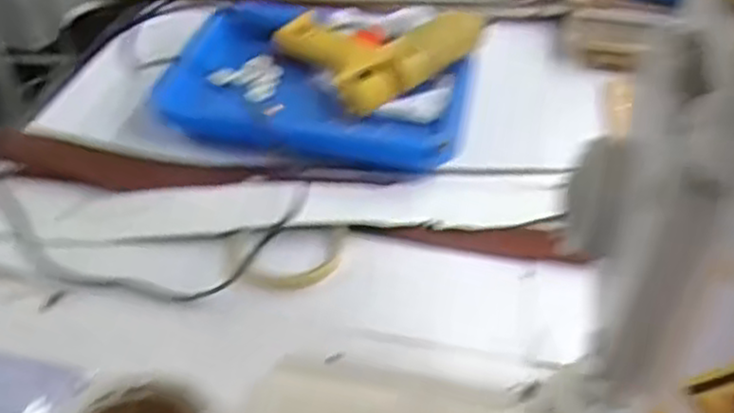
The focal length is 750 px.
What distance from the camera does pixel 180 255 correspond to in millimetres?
597

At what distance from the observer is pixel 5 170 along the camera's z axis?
629 millimetres

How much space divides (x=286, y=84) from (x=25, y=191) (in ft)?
0.833

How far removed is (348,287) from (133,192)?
20.2cm

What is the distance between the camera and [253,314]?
0.566 metres

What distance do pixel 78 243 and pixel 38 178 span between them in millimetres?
75

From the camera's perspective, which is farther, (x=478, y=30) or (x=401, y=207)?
(x=478, y=30)

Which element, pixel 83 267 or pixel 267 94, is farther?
pixel 267 94

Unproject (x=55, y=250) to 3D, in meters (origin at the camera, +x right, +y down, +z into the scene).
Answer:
(-0.235, 0.034, 0.590)

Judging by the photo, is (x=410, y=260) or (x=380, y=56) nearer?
(x=410, y=260)

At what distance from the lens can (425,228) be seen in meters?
0.624

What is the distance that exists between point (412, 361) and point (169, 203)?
0.251 m

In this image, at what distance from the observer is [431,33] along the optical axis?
72.2 centimetres

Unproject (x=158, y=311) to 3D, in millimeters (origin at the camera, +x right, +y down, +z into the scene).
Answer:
(-150, 77, 556)

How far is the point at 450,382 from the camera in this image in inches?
20.62

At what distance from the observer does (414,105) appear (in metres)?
0.706

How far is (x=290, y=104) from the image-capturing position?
2.356 ft

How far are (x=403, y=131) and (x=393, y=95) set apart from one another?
0.125 feet

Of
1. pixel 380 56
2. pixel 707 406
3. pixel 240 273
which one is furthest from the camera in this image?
pixel 380 56

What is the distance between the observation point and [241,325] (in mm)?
558

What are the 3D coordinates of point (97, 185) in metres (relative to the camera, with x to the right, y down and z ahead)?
(-0.223, -0.017, 0.645)

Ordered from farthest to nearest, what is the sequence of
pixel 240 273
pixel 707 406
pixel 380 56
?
pixel 380 56
pixel 240 273
pixel 707 406

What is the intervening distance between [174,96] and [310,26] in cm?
16.3
